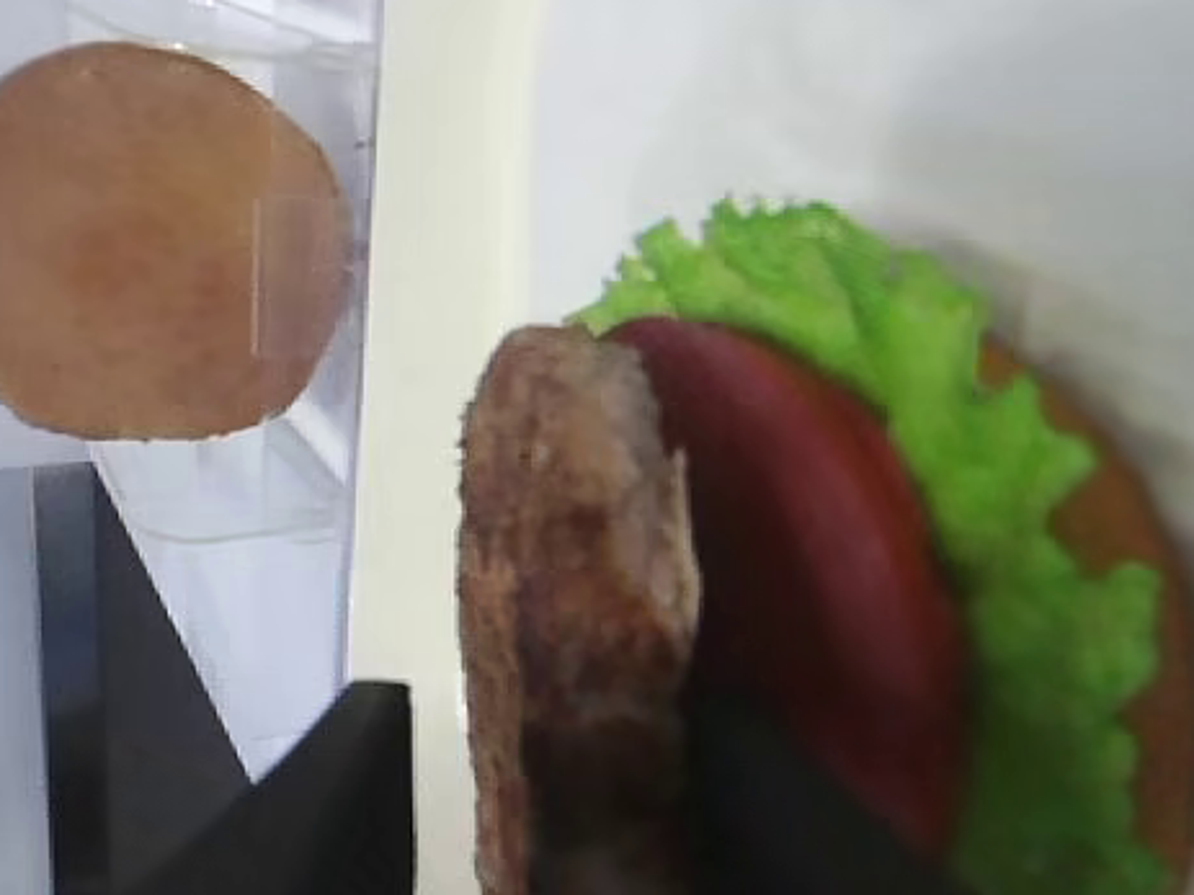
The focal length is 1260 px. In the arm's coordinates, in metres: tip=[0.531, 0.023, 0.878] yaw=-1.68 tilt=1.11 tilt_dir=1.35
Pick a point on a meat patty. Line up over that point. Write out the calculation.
Meat patty: at (576, 787)
Where the gripper would land: (801, 693)
Gap right in the picture ≈ 0.008 m, ignoring height (the point only appears left of the landing spot because of the viewpoint)
Gap up in the picture ≈ 0.001 m
Picture right, in the arm's axes = (cos(yaw), sin(yaw)) = (cos(-1.68), sin(-1.68)) = (-0.109, -0.994)
Picture up, in the arm's axes = (-sin(yaw), cos(yaw)) = (0.994, -0.109)
Move = gap right * picture right + gap up * picture up = 0.008 * (-0.109, -0.994) + 0.001 * (0.994, -0.109) = (0.000, -0.008) m
Goal = tip + move = (0.531, 0.023) + (0.000, -0.008) = (0.531, 0.015) m
Distance to move = sqrt(0.000^2 + (-0.008)^2) = 0.008 m
Already lined up (within 0.02 m)? 0.008 < 0.02, so yes
